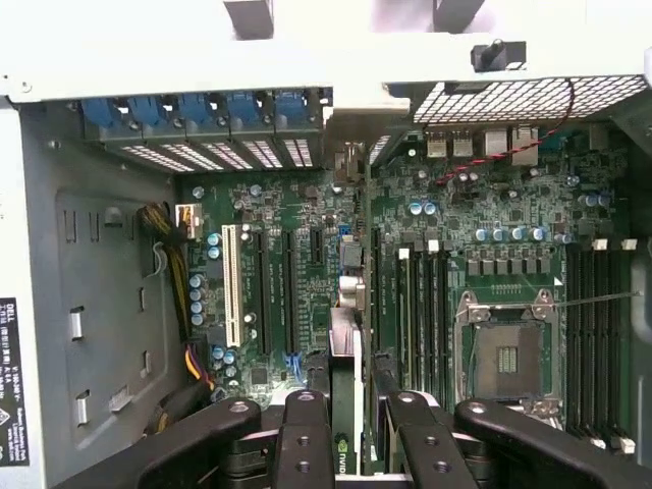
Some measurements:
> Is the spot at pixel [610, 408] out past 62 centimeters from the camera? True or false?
False
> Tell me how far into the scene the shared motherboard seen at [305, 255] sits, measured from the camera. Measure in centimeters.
29.1 centimeters
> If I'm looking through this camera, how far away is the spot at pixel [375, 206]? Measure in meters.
0.290 meters
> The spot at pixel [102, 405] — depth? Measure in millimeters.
193 millimeters
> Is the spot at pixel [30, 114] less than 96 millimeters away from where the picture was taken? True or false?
False
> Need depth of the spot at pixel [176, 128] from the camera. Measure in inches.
7.1 inches
